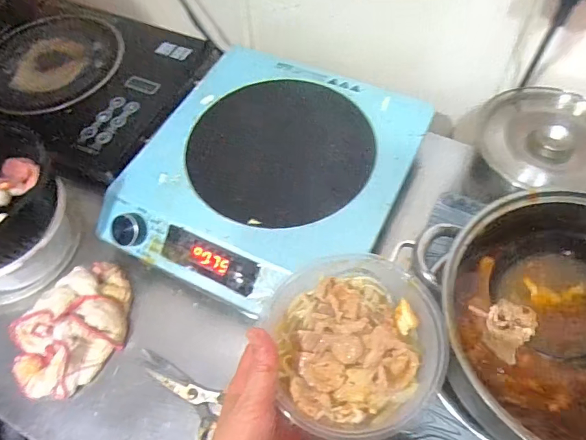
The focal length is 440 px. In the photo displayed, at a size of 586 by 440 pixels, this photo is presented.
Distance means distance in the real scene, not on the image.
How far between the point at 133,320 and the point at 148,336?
26 millimetres

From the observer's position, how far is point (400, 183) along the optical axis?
538mm

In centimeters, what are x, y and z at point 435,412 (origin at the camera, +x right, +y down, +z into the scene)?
(13.6, 18.3, 42.2)

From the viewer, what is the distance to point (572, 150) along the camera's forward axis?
21.03 inches

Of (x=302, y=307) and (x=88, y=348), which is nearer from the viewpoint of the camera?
(x=302, y=307)

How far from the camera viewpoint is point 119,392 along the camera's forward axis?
0.503 metres

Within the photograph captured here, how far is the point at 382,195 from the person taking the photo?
526 millimetres

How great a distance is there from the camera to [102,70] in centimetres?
67.0

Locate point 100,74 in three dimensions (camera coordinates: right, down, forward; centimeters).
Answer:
(-28.9, -21.8, 66.6)

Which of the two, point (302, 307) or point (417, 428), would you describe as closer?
point (302, 307)

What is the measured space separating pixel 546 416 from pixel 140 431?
399mm

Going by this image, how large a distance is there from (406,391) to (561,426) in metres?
0.156

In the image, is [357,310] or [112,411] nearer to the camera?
[357,310]

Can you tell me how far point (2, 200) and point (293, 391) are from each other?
0.445 meters

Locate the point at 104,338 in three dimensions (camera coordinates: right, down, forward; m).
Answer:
(-0.215, 0.135, 0.506)

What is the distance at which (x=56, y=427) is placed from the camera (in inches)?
18.97

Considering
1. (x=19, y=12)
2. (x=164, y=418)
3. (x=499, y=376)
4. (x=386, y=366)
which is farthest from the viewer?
(x=19, y=12)

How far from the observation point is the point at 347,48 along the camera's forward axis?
0.768 m

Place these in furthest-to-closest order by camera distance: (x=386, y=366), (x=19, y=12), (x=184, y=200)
(x=19, y=12) → (x=184, y=200) → (x=386, y=366)

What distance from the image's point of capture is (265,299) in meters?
0.501

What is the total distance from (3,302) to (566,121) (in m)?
0.719

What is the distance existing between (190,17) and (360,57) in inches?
11.49

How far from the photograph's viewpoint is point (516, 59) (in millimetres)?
582
